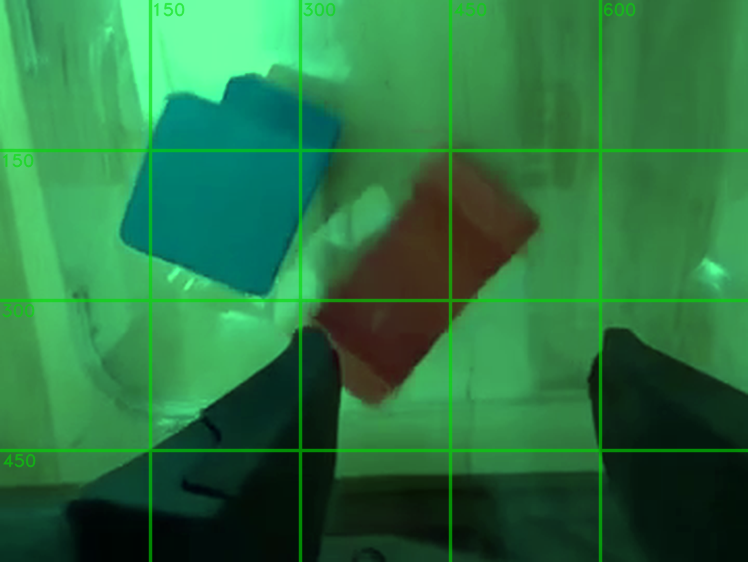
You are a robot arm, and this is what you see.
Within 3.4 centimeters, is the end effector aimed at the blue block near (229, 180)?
nope
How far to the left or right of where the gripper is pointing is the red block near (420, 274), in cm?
My estimate is 0.6 centimeters left.
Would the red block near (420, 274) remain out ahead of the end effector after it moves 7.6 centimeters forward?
nope
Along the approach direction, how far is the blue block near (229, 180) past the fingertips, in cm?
2.1 centimeters ahead.
